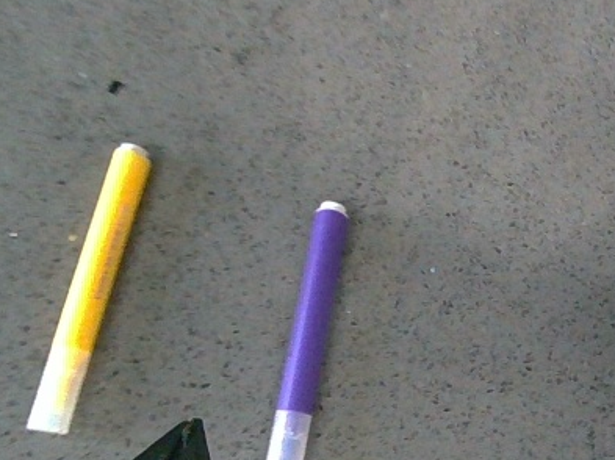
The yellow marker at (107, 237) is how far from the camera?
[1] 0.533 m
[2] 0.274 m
2
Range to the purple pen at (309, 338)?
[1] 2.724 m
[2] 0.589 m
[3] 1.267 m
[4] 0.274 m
4
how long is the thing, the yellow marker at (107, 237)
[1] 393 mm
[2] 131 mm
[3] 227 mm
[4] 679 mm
2
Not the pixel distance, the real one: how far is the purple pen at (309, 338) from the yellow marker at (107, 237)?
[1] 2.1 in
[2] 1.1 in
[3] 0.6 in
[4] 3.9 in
4
